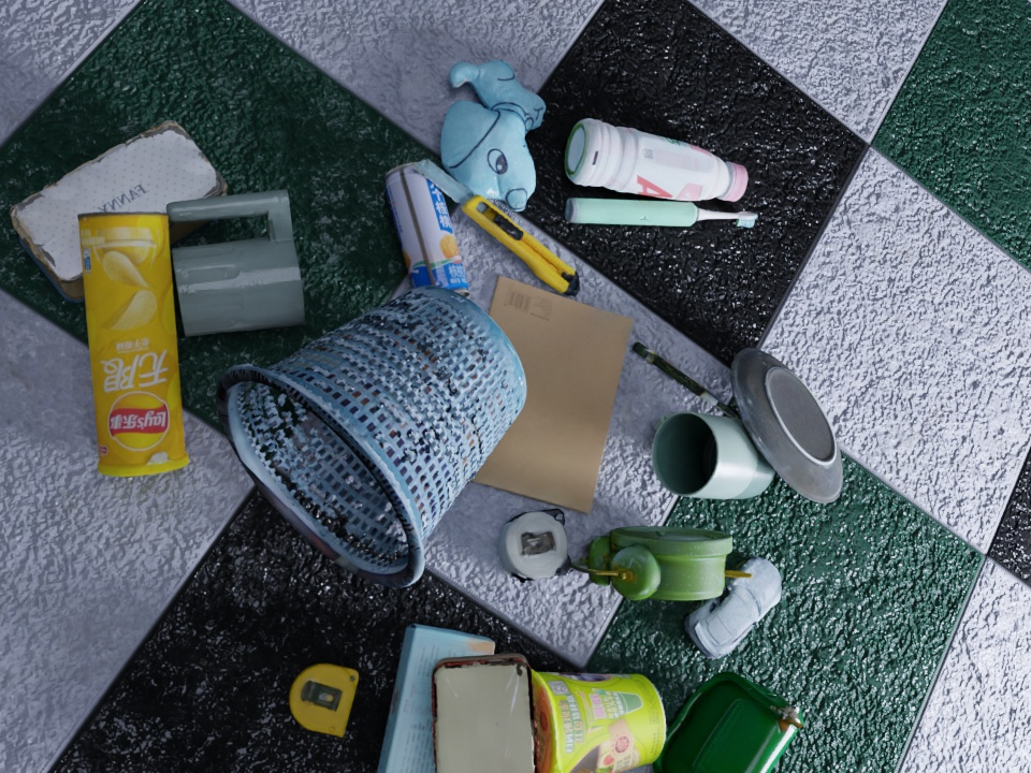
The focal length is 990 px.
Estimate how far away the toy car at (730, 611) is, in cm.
98.8
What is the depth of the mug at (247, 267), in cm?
86.7
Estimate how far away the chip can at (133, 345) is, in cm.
81.3
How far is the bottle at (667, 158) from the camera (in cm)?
104.7
